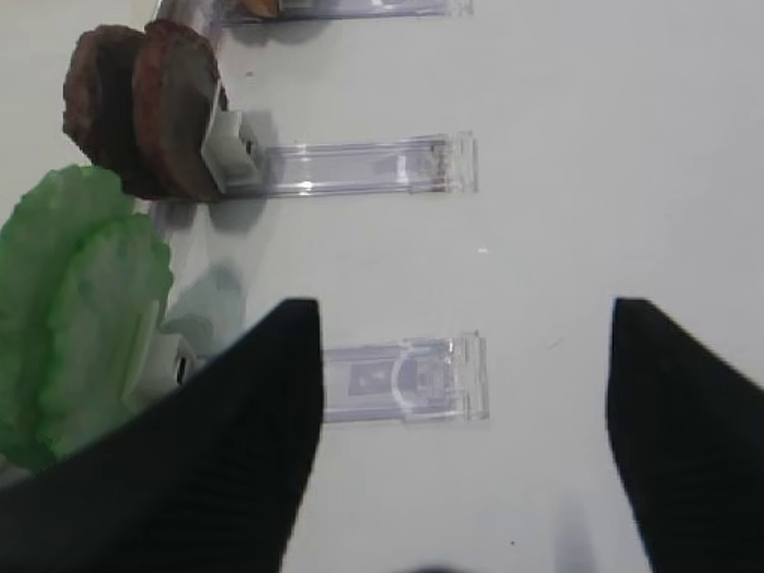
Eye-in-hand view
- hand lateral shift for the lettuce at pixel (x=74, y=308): 13.2 centimetres to the left
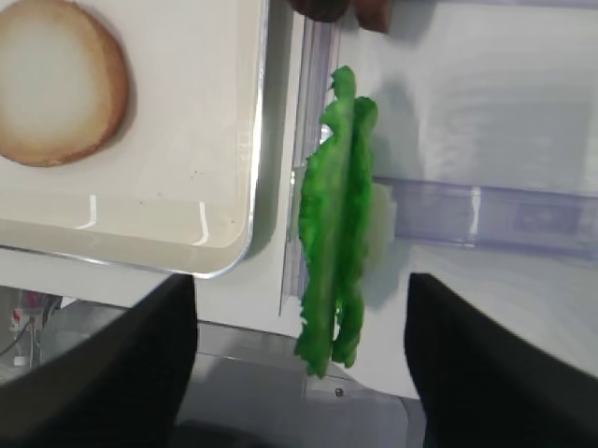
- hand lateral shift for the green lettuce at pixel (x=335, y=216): 1.1 centimetres to the right
